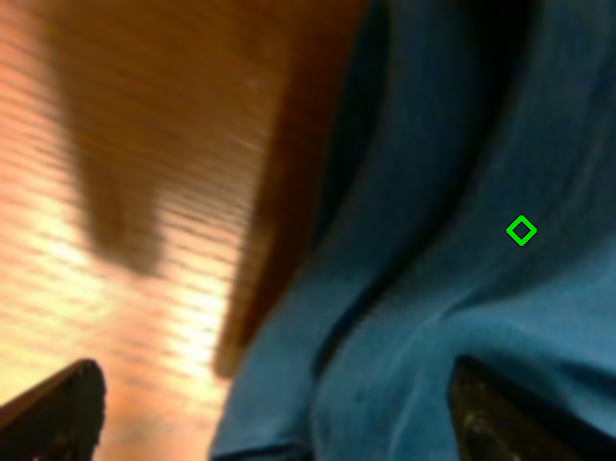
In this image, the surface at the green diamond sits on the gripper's right.
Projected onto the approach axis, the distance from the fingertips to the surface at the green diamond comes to 4 cm.
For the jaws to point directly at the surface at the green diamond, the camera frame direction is up.
